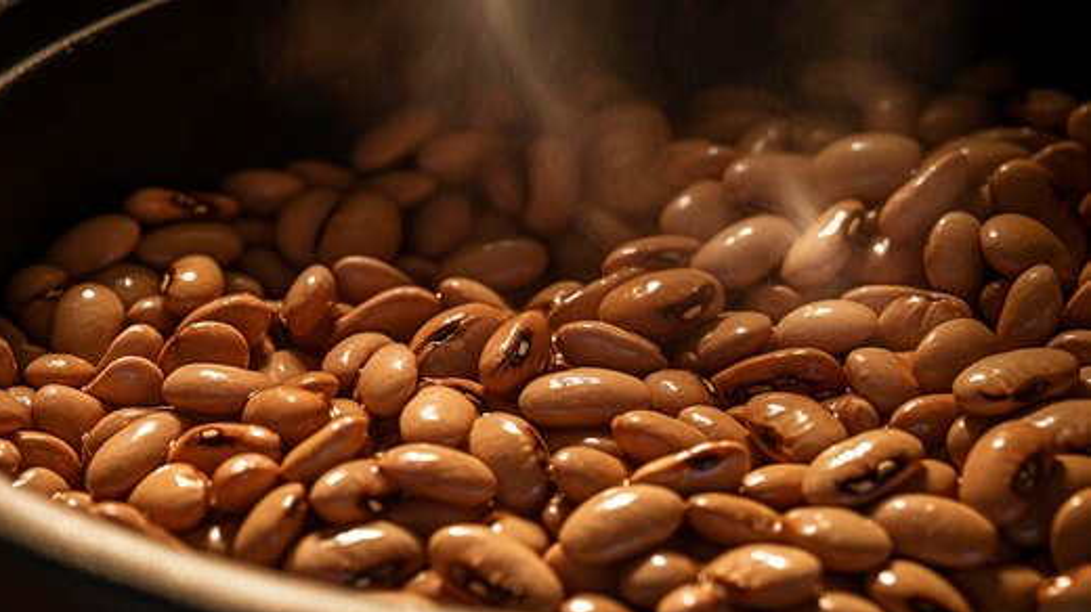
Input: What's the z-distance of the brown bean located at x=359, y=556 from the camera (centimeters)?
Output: 25.1 centimetres.
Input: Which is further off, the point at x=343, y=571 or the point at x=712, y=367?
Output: The point at x=712, y=367.
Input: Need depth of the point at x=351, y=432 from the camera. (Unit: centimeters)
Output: 27.0 centimetres.
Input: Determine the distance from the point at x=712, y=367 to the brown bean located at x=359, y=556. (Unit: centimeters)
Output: 6.4 centimetres.
